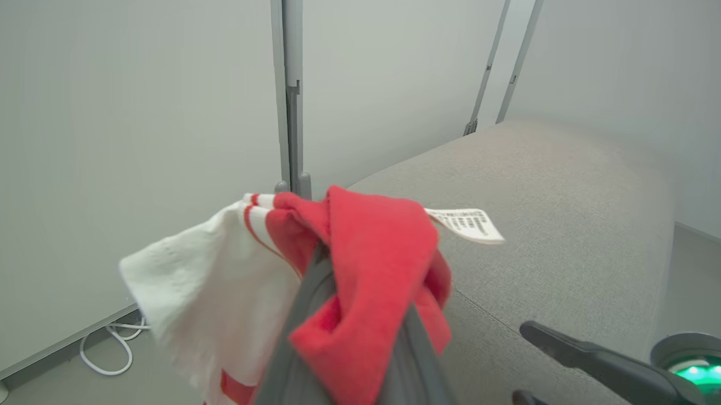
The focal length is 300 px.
**From this vantage point, how far off is the point at <605, 363>? [cm] Return JSON.**
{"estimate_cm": 14}

**Tell me which of the point at <609, 275> and the point at <328, 123> is more distant from the lens. Return JSON.**
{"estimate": "point at <328, 123>"}

**The point at <39, 101> or the point at <148, 55>, which one's closer? Return JSON.**
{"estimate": "point at <39, 101>"}

